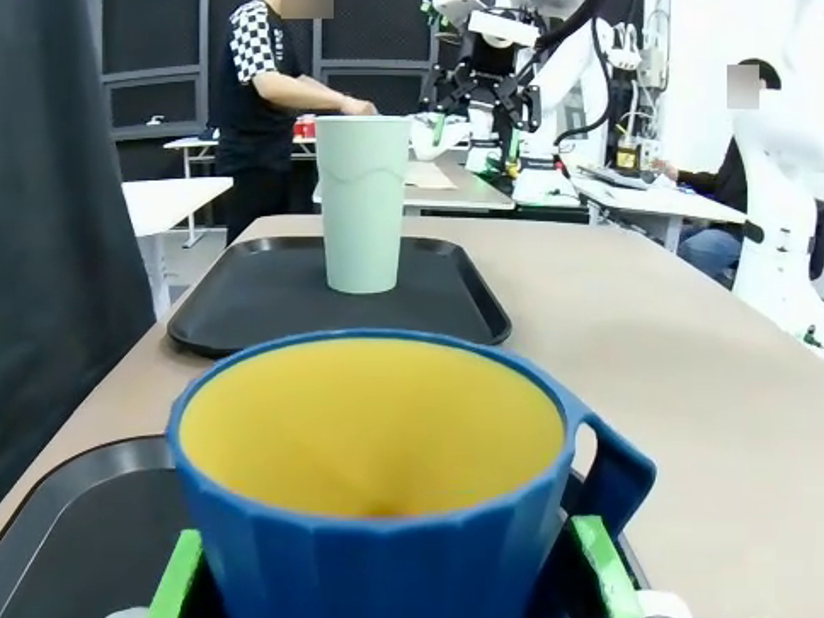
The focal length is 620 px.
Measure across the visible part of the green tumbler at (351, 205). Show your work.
Real size ≈ 7.2 cm
Edge pixels: (322, 205), (402, 205)
Apparent size = 402 − 322 = 80 px
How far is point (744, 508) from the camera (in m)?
0.273
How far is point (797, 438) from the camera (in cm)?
33.6
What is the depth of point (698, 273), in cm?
70.5
